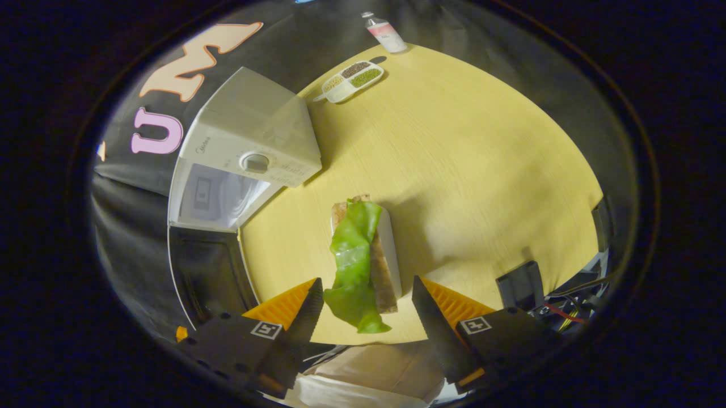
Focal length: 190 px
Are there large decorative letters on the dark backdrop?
Yes, large decorative letters can be seen on the dark backdrop.
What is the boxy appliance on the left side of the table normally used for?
It is a microwave, normally used for heating food.
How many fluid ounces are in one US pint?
16 fluid ounces
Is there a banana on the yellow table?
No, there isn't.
how far away is pixel (x=257, y=217) from the camera in this shot
In cm, please. No need to be exact.
Around 44 centimeters
